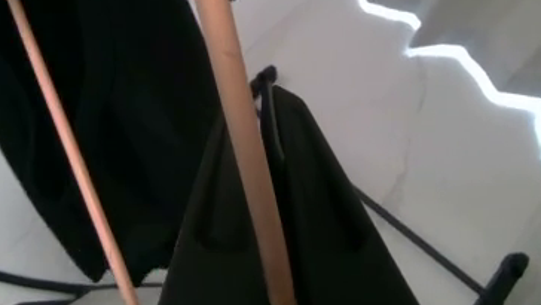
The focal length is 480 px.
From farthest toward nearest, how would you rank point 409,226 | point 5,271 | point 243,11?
point 243,11 → point 409,226 → point 5,271

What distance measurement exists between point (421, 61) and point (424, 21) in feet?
0.380

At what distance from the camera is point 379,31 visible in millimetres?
1381

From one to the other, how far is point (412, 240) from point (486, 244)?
17.0cm

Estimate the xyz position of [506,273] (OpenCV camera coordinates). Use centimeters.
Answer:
(50.7, 25.9, 112.8)

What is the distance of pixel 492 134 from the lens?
1285 mm

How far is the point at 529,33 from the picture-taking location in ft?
3.944

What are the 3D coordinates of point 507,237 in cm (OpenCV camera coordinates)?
(53.9, 19.2, 118.6)

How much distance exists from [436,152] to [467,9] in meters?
0.377

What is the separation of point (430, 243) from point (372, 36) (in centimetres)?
57.7

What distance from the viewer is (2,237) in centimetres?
104.4

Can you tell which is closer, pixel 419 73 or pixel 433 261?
pixel 433 261

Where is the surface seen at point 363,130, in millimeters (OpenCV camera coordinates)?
(232, -58, 1262)

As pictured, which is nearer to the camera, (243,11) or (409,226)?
(409,226)

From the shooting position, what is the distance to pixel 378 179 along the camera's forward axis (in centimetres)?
121.5

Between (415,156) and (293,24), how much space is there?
0.490 metres

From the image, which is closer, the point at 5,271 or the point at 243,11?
the point at 5,271

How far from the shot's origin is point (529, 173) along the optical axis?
1.253 metres

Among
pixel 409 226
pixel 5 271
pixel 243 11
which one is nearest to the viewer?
pixel 5 271

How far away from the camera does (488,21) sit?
1.265 meters

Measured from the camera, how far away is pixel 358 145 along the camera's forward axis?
124.4cm

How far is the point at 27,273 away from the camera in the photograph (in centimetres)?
102.3

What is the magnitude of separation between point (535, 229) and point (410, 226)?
28.9cm
